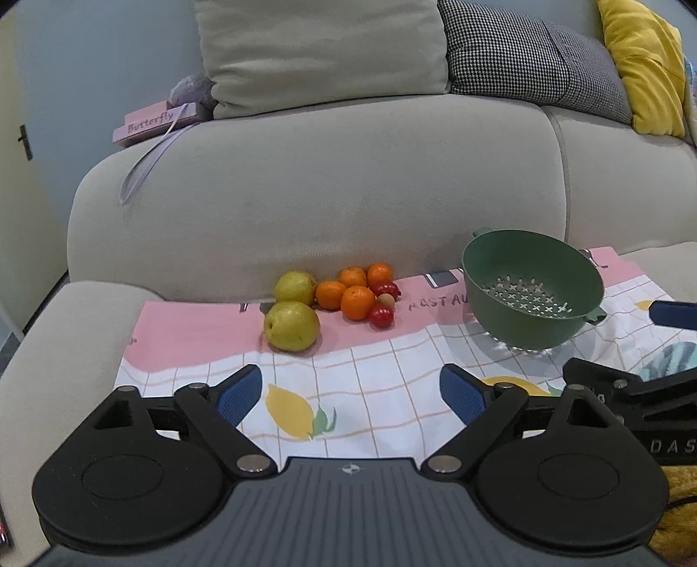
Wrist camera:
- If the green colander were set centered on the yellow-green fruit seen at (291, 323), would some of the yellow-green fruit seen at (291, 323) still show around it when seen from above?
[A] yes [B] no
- B
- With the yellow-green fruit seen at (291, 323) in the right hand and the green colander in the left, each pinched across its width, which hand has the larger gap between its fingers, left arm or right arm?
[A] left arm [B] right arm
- A
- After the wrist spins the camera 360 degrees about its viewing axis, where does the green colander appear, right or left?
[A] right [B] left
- A
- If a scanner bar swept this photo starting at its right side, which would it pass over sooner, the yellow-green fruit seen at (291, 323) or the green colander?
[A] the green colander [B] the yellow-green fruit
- A
